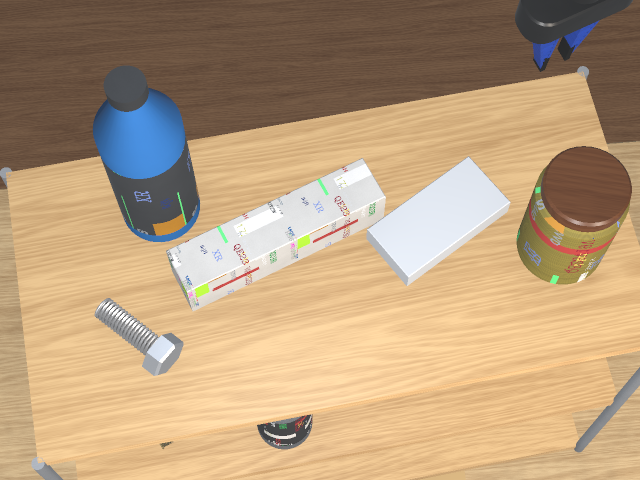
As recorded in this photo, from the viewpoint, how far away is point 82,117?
2.205 metres

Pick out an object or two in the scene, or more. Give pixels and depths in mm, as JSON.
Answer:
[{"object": "bottle", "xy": [146, 157], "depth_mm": 899}, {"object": "box", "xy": [277, 234], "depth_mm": 988}]

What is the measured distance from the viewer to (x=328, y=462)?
4.406ft

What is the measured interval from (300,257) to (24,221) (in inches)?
9.39

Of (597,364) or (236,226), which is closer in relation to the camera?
(236,226)

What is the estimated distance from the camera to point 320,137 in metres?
1.076

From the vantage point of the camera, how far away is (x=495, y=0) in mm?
2299

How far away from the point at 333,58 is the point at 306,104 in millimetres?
108

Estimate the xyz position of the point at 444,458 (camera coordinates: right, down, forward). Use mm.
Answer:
(137, 240, 1344)

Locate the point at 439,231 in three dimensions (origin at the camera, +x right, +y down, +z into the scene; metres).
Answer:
(0.099, -0.007, 1.017)

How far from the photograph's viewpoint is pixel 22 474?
135.1 centimetres

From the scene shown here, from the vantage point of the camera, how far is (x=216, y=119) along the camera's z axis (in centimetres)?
220.3

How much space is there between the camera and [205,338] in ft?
3.298

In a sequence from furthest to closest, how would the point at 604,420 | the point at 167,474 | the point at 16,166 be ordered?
1. the point at 16,166
2. the point at 604,420
3. the point at 167,474

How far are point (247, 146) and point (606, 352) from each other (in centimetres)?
35.2

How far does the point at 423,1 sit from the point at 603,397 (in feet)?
4.174

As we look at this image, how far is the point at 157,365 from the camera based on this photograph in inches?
38.12

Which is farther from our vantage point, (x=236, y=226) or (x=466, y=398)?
(x=466, y=398)
